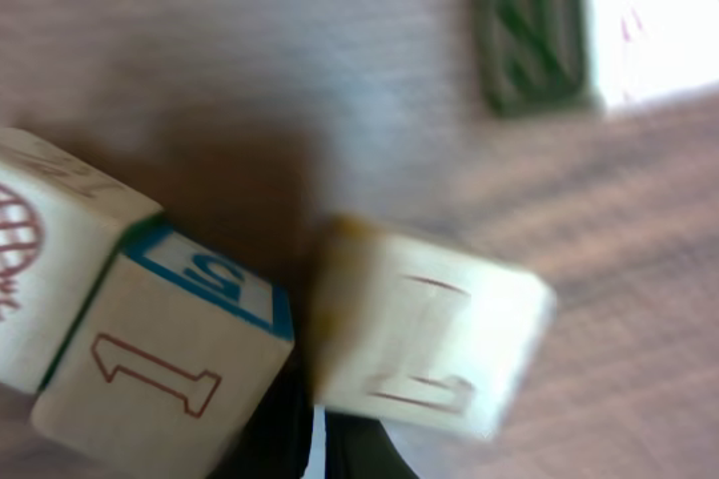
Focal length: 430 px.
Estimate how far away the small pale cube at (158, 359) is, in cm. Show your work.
Real size: about 2.7 cm
Endpoints: (84, 318), (251, 411)
Size in pixels = sqrt((251 - 84)^2 + (411 - 318)^2) = 191 px
Distance = focal length * real size / size in pixels = 430 * 2.7 / 191 = 6.1 cm
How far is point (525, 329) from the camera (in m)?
0.063
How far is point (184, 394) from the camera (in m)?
0.063
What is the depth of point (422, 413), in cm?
6.5
